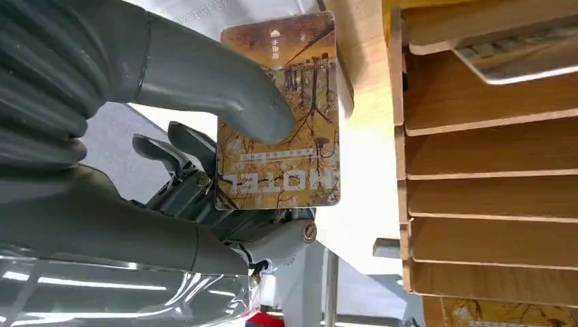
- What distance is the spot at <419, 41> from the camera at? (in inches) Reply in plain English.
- Somewhere near 3.9 inches.
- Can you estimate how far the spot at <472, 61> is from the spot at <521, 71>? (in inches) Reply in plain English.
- About 0.5 inches, straight-line.
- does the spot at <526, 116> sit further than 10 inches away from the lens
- nope
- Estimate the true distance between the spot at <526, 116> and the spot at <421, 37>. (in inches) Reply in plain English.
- Close to 1.8 inches.
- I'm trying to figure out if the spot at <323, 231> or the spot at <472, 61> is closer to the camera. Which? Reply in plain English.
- The nearer one is the spot at <472, 61>.
